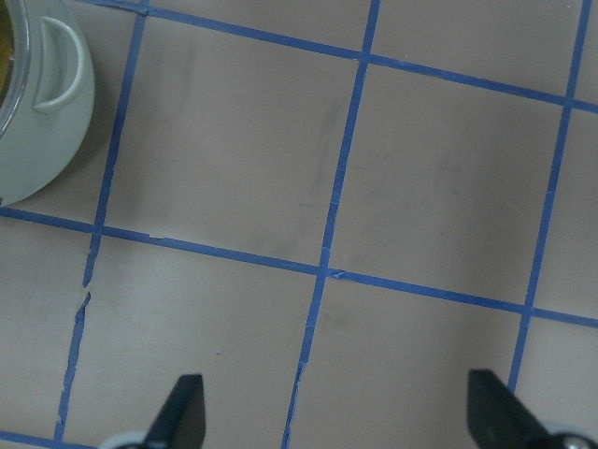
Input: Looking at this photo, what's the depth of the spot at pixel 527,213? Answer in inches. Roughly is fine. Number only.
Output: 19
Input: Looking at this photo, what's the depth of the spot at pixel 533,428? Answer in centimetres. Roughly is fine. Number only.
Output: 11
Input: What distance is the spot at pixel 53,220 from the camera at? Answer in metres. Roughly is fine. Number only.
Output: 0.46
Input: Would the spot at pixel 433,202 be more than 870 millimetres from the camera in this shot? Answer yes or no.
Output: No.
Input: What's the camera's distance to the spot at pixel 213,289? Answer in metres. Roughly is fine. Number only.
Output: 0.47
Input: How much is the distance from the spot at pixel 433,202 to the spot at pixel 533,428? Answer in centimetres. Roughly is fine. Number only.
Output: 38
